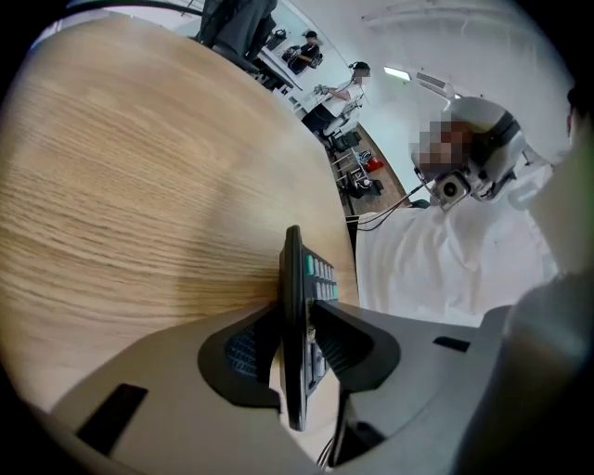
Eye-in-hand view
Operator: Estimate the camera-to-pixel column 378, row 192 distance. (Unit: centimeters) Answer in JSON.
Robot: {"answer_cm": 335.0}
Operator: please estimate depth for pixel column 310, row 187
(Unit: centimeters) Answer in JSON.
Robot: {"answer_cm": 25.9}
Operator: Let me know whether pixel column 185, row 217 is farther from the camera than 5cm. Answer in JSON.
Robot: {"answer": true}
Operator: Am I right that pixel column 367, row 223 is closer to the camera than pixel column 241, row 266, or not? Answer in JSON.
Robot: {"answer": false}
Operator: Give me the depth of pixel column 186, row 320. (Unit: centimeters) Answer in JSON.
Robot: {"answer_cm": 6.8}
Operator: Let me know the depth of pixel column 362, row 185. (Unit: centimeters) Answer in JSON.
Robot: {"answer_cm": 335.5}
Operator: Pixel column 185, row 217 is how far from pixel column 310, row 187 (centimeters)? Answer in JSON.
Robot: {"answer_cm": 21.9}
